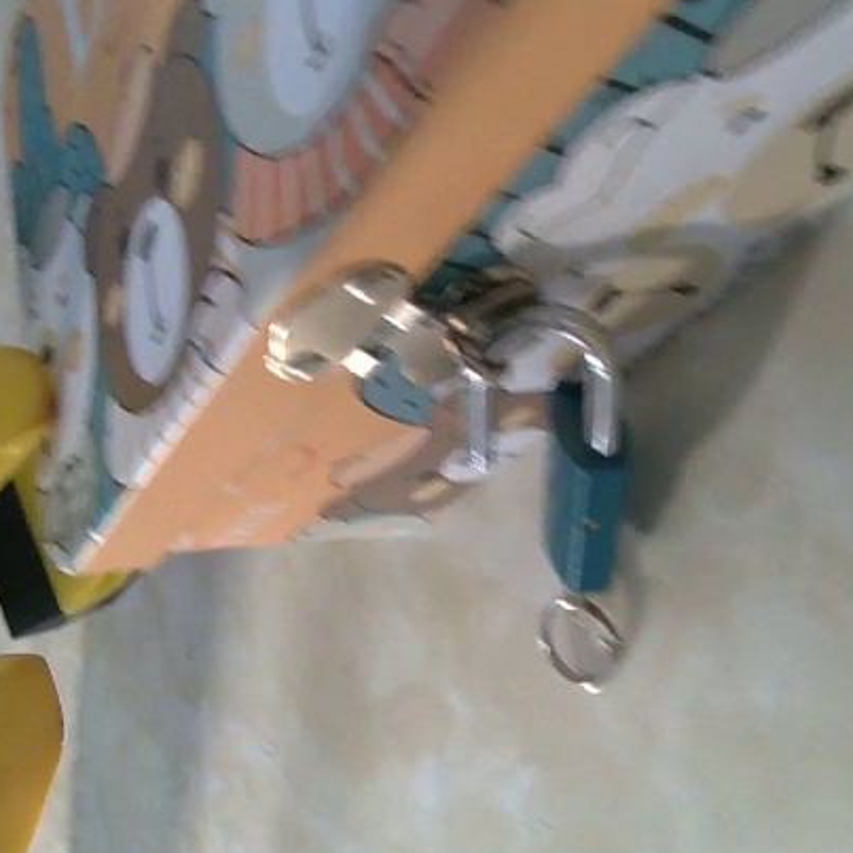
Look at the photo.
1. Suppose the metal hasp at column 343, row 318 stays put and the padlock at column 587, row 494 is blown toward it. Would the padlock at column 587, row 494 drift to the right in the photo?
No.
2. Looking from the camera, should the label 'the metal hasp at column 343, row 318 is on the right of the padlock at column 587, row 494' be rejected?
Yes.
